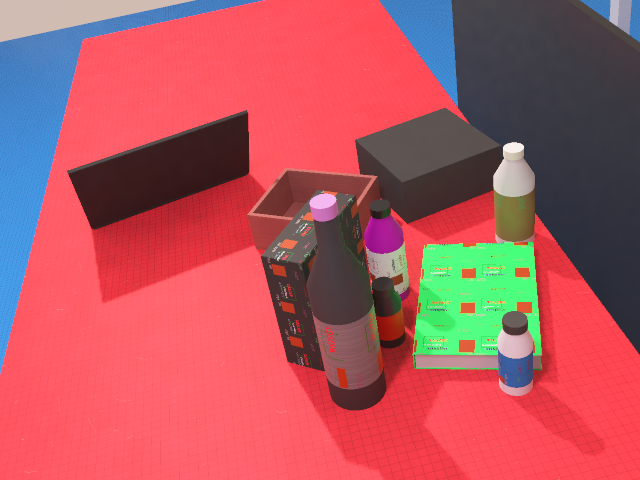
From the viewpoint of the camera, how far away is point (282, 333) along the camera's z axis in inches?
41.84

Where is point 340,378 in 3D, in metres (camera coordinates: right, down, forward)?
(0.026, 0.174, 0.976)

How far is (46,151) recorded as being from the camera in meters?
3.809

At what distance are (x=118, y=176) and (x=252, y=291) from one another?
1.080 ft

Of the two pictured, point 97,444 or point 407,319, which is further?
point 407,319

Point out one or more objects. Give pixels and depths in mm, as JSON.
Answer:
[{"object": "bottle", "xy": [388, 313], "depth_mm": 1050}, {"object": "book", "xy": [473, 303], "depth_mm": 1094}]

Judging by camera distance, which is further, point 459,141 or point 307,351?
point 459,141

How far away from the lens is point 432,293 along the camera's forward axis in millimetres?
1125

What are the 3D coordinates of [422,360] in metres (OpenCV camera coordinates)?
(0.137, 0.161, 1.039)

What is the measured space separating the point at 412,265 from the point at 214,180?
47.4 cm

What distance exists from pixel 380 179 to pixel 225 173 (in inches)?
12.64

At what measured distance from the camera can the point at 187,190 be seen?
1.495m

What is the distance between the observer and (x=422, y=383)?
3.363ft

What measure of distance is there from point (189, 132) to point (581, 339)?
718mm

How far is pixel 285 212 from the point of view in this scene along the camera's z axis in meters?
1.403

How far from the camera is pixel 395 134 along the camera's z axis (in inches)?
55.32

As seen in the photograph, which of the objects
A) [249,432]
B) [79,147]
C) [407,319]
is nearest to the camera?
[249,432]

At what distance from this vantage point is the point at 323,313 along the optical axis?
91.6cm
